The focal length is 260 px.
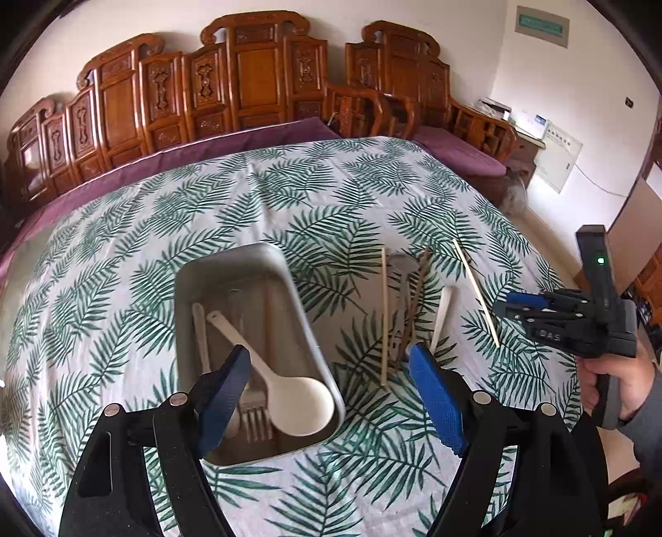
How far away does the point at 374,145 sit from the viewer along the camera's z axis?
622 millimetres

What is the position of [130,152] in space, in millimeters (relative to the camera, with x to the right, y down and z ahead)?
(-966, -624, 826)

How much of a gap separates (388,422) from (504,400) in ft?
0.472

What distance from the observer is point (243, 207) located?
0.400m

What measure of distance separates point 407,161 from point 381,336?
0.495m

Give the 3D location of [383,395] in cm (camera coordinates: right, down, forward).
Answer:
(5.1, 11.1, 22.5)

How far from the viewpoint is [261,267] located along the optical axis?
0.288 metres

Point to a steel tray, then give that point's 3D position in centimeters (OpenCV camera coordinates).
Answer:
(279, 317), at (-5.6, 3.9, 27.2)

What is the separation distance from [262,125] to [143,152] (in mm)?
611

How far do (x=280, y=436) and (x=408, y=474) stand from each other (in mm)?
123

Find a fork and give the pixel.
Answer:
[252,417]

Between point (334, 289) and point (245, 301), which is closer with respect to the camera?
point (245, 301)

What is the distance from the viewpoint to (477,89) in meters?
1.216

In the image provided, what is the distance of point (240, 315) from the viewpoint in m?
0.268

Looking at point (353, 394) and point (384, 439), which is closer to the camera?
point (384, 439)

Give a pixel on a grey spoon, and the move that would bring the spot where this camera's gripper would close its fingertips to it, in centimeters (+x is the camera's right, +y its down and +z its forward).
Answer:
(401,268), offset (9.6, -5.2, 20.2)

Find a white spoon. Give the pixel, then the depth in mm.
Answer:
[286,388], 210 mm

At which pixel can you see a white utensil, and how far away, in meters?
(443, 314), 0.286 meters

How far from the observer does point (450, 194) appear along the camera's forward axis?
486mm

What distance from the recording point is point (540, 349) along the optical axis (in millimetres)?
258

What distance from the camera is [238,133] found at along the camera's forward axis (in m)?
0.941
